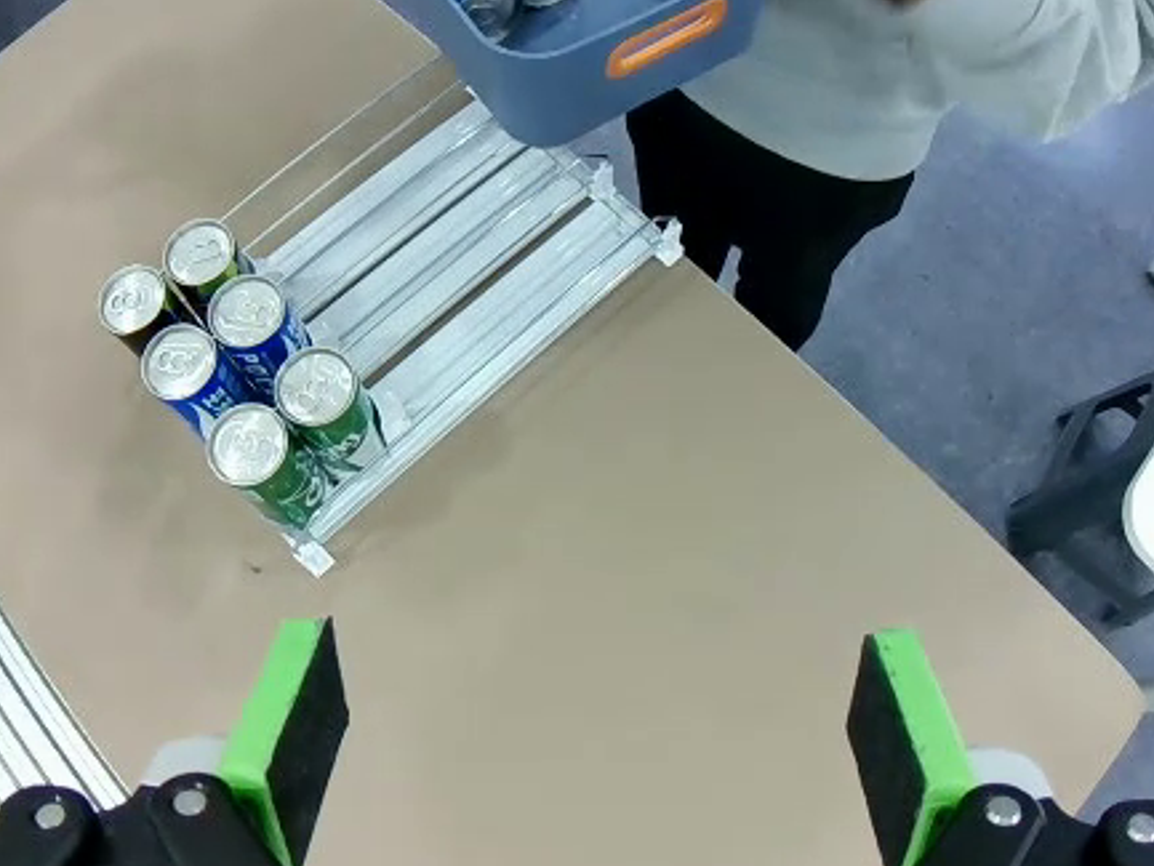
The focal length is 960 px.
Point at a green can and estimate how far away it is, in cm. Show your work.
Location: (326, 403)
Endpoints: (299, 433), (362, 388)
Size in the image = sqrt((362 - 299)**2 + (433 - 388)**2) = 77 px
Physical size ~ 4.8 cm
Depth = focal length * physical size / size in the image = 960 * 4.8 / 77 = 59.8 cm
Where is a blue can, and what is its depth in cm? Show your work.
Location: (259, 331)
Endpoints: (230, 356), (294, 312)
Size in the image = sqrt((294 - 230)**2 + (356 - 312)**2) = 78 px
Physical size ~ 4.9 cm
Depth = focal length * physical size / size in the image = 960 * 4.9 / 78 = 60.3 cm
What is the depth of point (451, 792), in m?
0.618
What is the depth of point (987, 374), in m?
1.725
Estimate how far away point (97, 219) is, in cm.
76.9
